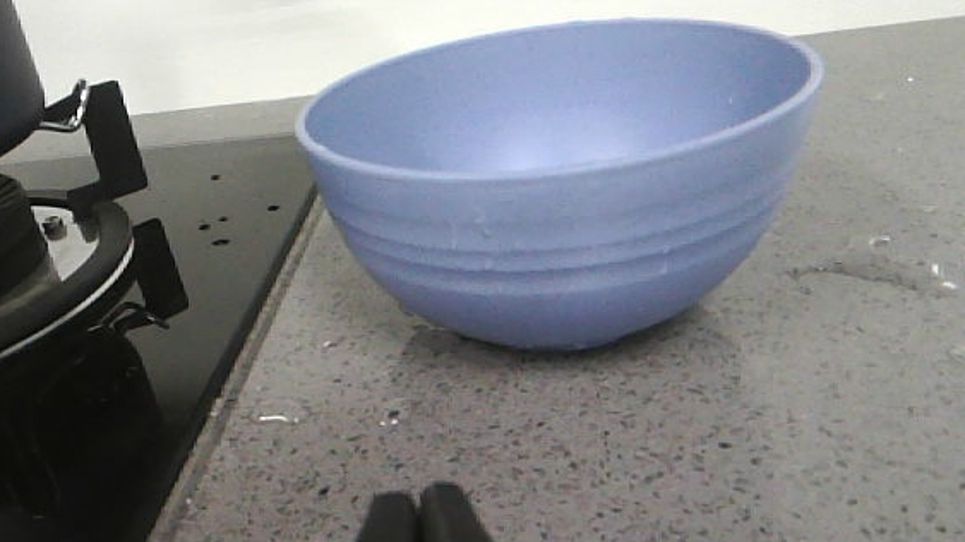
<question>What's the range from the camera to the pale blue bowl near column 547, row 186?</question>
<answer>~18.5 centimeters</answer>
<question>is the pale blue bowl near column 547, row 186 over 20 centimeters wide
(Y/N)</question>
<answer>N</answer>
